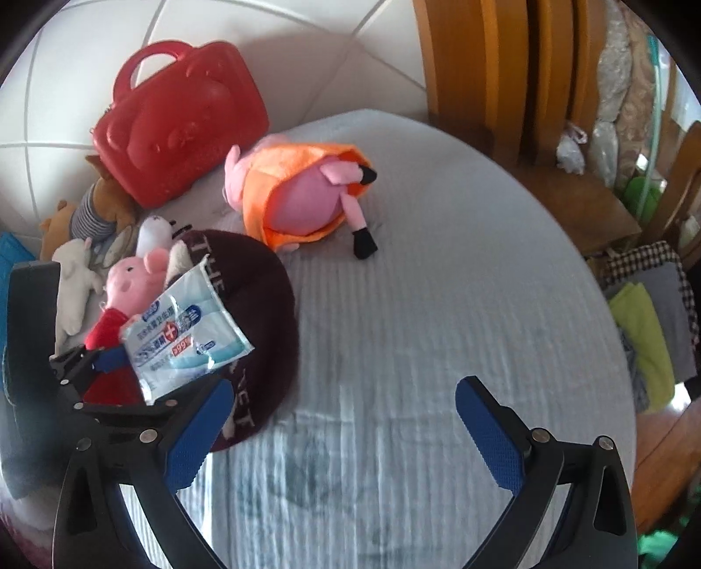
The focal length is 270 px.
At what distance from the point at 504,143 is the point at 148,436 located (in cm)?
71.7

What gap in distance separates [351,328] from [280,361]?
0.062 metres

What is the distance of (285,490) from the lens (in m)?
0.164

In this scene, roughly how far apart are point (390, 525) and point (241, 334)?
167 millimetres

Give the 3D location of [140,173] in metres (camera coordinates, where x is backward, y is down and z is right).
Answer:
(-0.328, -0.218, -0.352)

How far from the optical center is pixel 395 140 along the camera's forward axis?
337mm

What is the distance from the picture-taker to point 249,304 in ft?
0.629

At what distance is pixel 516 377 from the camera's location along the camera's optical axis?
0.166 meters

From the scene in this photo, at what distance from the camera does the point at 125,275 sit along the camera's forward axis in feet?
0.719

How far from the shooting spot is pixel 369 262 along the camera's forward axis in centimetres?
24.3

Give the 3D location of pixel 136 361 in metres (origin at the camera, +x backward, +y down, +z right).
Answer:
(-0.163, 0.050, -0.165)

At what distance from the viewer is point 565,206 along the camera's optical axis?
1.443ft

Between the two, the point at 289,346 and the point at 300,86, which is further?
the point at 300,86

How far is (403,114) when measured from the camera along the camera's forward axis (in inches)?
20.88

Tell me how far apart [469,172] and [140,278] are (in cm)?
38.7

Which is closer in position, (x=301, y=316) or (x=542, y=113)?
(x=301, y=316)

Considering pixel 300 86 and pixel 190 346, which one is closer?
pixel 190 346

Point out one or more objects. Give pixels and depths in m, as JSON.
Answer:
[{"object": "hat", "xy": [259, 280], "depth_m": 0.206}]
